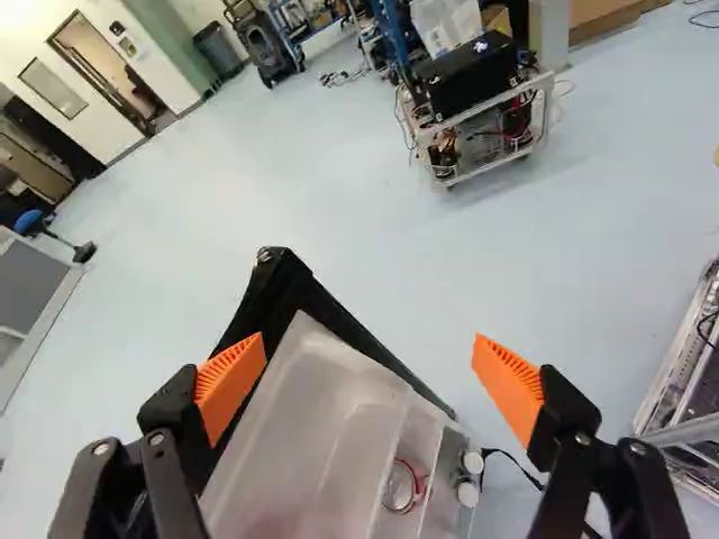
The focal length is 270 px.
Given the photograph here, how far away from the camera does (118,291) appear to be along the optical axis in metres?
2.275

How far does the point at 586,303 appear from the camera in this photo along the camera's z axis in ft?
2.698

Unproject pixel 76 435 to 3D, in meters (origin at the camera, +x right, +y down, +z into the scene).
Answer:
(-1.720, 0.895, 1.487)

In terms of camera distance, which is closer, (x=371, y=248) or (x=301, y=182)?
(x=371, y=248)

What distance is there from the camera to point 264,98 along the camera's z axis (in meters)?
3.824

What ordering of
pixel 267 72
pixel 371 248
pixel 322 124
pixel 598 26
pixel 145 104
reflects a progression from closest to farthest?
pixel 371 248 < pixel 598 26 < pixel 322 124 < pixel 267 72 < pixel 145 104

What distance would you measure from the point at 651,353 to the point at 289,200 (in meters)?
1.981

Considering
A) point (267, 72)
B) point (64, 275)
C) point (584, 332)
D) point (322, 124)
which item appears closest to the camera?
point (584, 332)

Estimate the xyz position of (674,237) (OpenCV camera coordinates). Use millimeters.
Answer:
(958, -141, 819)

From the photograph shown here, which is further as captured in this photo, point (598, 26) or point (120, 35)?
point (120, 35)

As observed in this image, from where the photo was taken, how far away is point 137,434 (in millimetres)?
1297

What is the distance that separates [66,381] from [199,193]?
6.286 ft

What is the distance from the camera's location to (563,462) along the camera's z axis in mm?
94

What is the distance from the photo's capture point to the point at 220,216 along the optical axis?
2242 millimetres

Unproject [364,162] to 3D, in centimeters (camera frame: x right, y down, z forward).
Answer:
(-4.6, -80.7, 180.4)

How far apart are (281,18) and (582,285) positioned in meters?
4.719

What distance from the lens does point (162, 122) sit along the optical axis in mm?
5518

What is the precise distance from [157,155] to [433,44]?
5576 mm

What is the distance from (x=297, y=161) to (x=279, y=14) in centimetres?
279.5

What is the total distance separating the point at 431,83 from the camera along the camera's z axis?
0.928 meters

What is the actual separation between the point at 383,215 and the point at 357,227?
15.5 cm

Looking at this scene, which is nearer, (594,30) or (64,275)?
(594,30)

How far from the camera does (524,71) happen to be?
977 mm
